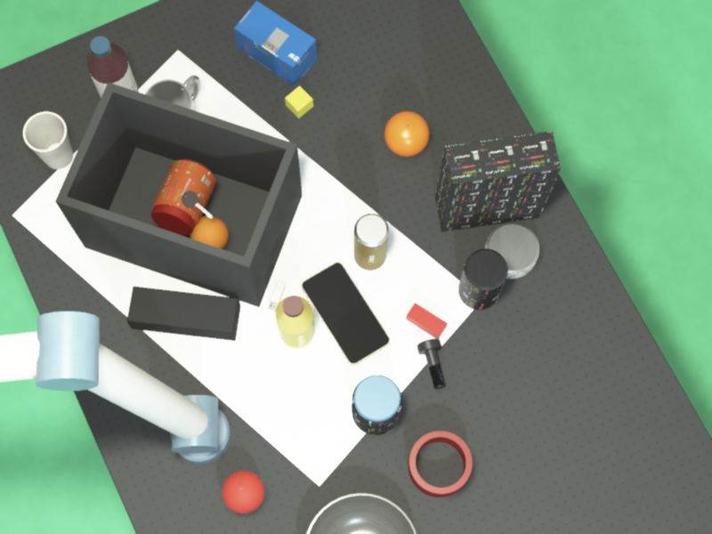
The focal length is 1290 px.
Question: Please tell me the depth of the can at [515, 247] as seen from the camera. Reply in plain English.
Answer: The can at [515, 247] lies at roughly 6.7 feet from the camera.

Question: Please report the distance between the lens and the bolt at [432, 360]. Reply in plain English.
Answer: The distance from the camera to the bolt at [432, 360] is 6.5 feet.

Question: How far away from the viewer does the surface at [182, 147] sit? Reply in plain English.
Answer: The camera sees the surface at [182, 147] at a depth of 6.7 feet.

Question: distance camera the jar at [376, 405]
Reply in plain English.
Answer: The distance from the camera to the jar at [376, 405] is 6.2 feet.

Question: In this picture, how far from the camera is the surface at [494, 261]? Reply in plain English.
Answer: The distance between the lens and the surface at [494, 261] is 6.4 feet.

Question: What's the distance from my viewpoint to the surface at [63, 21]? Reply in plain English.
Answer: The picture puts the surface at [63, 21] at a depth of 10.3 feet.

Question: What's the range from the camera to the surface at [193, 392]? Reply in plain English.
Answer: Looking through the camera, the surface at [193, 392] is about 6.6 feet away.

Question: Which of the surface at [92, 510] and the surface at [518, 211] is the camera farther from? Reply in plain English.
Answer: In this photo, of the surface at [92, 510] and the surface at [518, 211], the more distant one is the surface at [92, 510].

